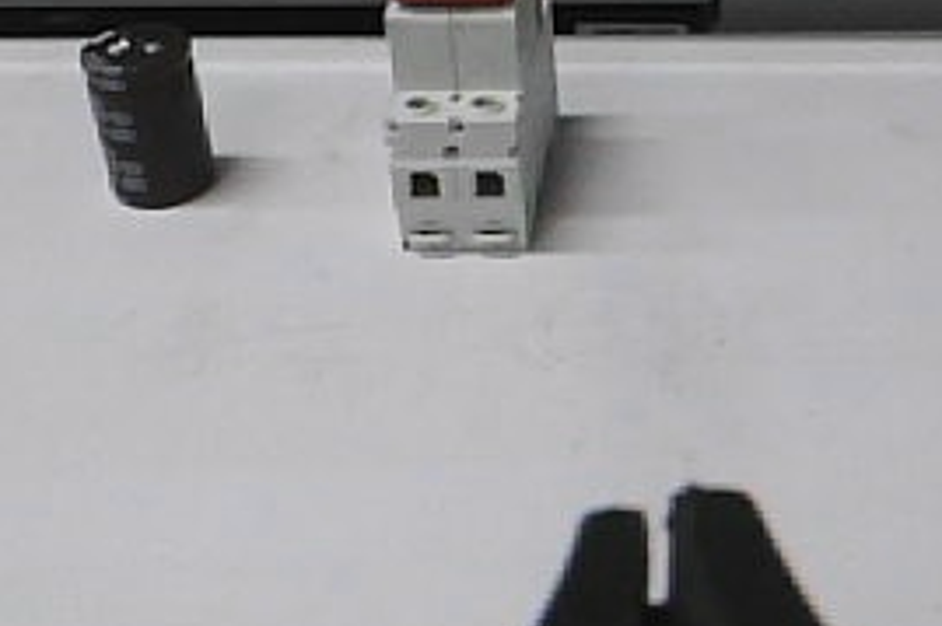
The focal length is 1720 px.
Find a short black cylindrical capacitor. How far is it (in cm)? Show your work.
Pixel: (148, 113)
Endpoints: (129, 27), (171, 208)
Size in pixels = sqrt((171 - 129)^2 + (208 - 27)^2) = 186 px
True size: about 5.3 cm
Depth = focal length * true size / size in pixels = 1720 * 5.3 / 186 = 49.0 cm
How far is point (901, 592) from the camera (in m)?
0.35
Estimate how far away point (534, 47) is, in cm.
48.3
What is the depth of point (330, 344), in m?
0.44
